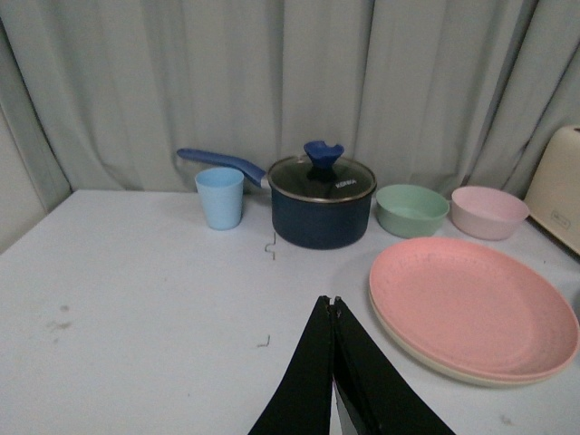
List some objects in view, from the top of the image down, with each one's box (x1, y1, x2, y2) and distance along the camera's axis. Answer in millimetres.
cream toaster: [525, 126, 580, 255], 587 mm
dark blue saucepan: [177, 140, 376, 249], 549 mm
light blue cup: [195, 168, 244, 230], 546 mm
green bowl: [376, 185, 450, 238], 647 mm
pink bowl: [451, 186, 529, 240], 647 mm
pink plate: [370, 237, 580, 386], 438 mm

